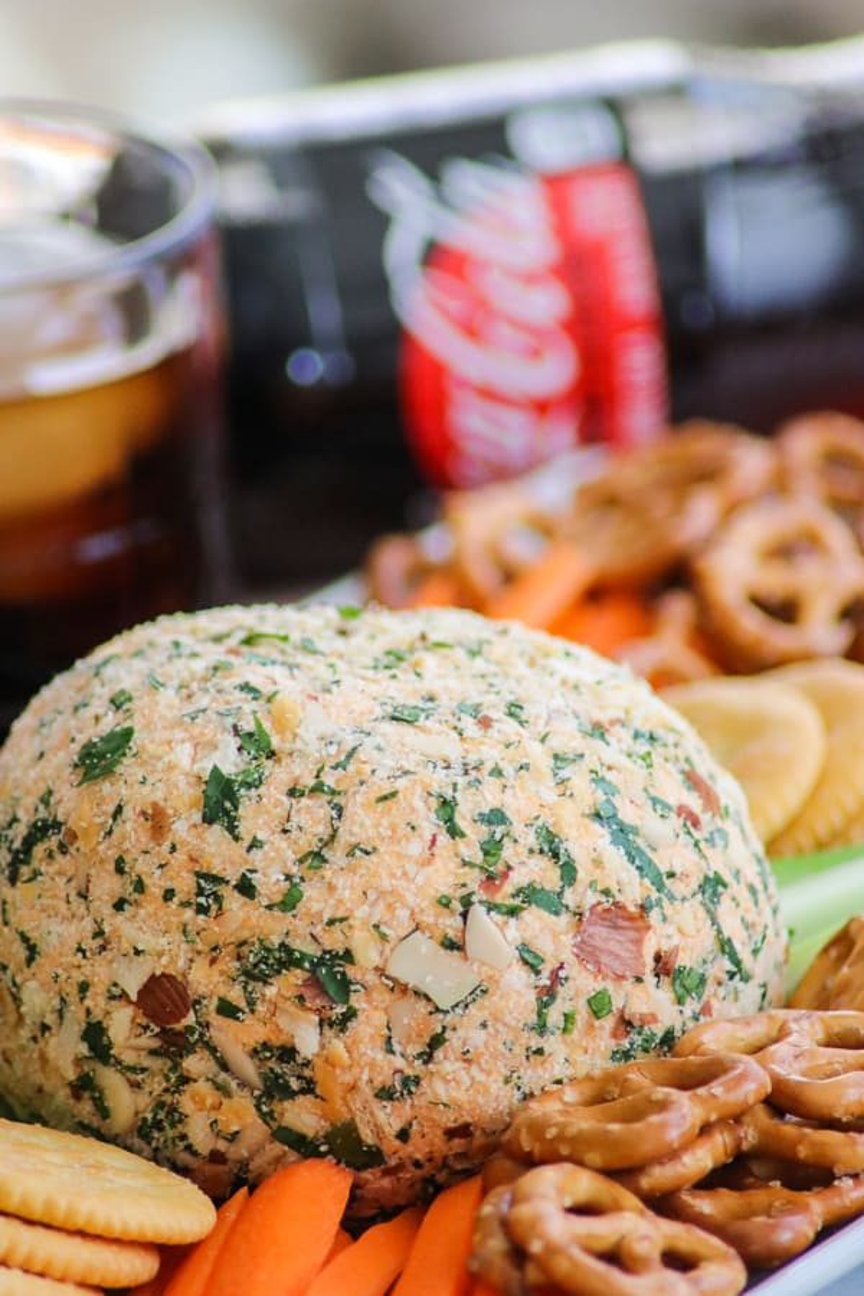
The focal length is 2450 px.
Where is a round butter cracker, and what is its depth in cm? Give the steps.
Location: (759, 742)
Endpoints: (707, 680), (807, 801)
Span in pixels = sqrt((807 - 707)^2 + (801 - 680)^2) = 157 px
Actual span: about 3.1 cm
Distance = focal length * actual span / span in pixels = 2450 * 3.1 / 157 = 48.4 cm
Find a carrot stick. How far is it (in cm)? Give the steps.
Location: (545, 588)
Endpoints: (496, 618), (585, 558)
Span in pixels = sqrt((585 - 496)^2 + (618 - 558)^2) = 107 px
Actual span: about 2.5 cm
Distance = focal length * actual span / span in pixels = 2450 * 2.5 / 107 = 57.2 cm
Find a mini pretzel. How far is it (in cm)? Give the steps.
Location: (634, 1110)
Endpoints: (501, 1145), (766, 1076)
Span in pixels = sqrt((766 - 501)^2 + (1145 - 1076)^2) = 274 px
Actual span: about 4.2 cm
Distance = focal length * actual span / span in pixels = 2450 * 4.2 / 274 = 37.6 cm
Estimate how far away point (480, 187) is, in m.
0.66
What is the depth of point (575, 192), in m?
0.66
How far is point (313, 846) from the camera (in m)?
0.40
